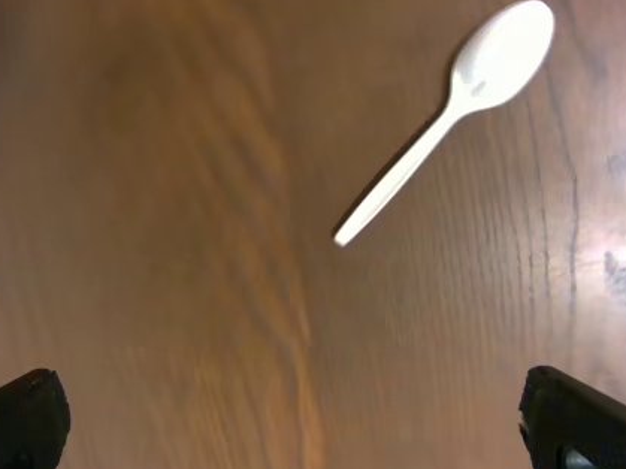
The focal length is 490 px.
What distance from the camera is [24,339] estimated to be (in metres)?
0.37

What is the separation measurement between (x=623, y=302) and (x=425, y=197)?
0.13 meters

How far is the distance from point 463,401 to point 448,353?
37 mm

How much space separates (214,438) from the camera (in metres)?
0.37

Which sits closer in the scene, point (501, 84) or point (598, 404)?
point (598, 404)

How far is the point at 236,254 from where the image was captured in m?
0.32

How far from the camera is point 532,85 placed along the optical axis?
265mm

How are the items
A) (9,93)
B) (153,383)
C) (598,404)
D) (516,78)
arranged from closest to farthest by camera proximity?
(598,404) < (516,78) < (9,93) < (153,383)

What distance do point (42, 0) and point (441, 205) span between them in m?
0.28

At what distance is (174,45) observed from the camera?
0.29 meters

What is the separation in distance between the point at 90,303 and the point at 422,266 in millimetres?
238

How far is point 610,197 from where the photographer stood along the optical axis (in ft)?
0.91

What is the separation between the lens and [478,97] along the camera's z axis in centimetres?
26.9

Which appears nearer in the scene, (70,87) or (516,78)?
(516,78)

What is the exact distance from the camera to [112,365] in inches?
14.28

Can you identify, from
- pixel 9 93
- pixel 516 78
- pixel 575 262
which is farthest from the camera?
pixel 9 93

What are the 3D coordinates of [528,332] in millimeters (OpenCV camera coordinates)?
(132, 60, 306)

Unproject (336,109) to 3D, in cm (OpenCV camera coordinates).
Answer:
(1.4, -7.3, 28.4)

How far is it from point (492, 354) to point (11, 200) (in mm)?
346

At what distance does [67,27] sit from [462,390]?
34.4 cm

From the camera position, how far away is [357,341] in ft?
1.07

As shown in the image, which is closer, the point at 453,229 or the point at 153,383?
the point at 453,229

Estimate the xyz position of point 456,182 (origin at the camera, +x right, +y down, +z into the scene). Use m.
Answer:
(0.083, -0.030, 0.286)
